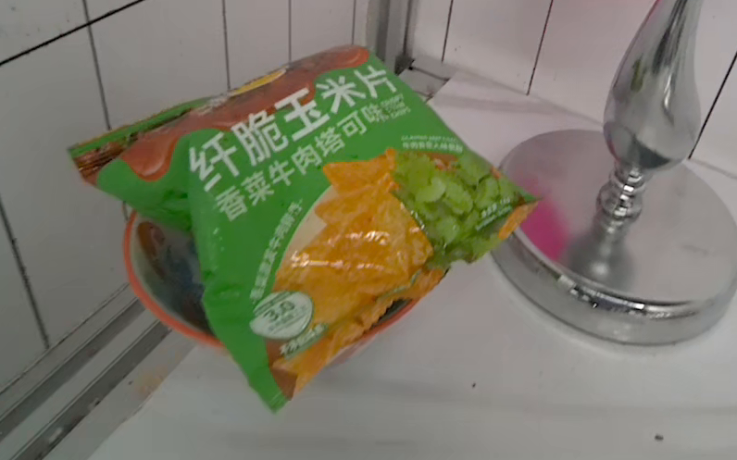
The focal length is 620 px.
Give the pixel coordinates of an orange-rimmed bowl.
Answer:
(166, 288)

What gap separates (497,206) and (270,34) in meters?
0.22

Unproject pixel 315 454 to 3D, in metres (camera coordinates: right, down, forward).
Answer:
(-0.017, 0.079, 0.249)

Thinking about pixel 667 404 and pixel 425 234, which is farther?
pixel 667 404

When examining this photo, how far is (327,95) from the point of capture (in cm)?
24.8

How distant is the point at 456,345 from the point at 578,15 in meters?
0.27

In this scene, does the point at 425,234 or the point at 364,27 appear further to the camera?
the point at 364,27

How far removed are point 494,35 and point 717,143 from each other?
7.36 inches

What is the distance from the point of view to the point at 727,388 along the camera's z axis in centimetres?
27.8

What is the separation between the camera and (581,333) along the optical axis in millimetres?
293

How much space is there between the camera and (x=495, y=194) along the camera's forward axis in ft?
0.80

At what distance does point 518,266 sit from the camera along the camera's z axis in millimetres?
315

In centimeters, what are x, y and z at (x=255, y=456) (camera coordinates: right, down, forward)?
(-3.9, 7.8, 24.8)

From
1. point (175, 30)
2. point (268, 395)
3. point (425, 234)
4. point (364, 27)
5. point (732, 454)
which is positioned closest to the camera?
point (268, 395)

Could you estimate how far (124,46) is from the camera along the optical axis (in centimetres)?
30.9

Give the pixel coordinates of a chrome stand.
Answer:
[653, 238]

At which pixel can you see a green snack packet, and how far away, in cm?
[314,219], 22.4 cm

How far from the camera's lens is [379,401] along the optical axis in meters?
0.27

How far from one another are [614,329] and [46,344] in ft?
0.91

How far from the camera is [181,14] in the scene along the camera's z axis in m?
0.33
